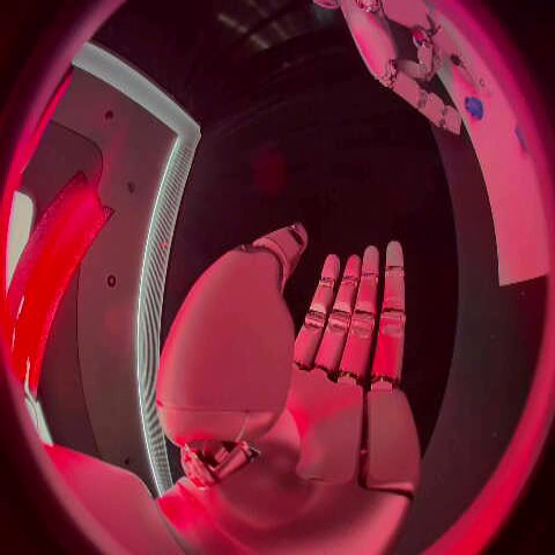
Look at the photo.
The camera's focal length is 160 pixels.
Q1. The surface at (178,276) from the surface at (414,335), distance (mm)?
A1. 1409 mm

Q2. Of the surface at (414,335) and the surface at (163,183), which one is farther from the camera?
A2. the surface at (163,183)

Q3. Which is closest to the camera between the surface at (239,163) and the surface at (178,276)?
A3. the surface at (239,163)

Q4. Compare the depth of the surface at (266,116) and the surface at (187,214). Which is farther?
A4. the surface at (187,214)

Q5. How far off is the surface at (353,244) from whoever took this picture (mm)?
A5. 527 mm

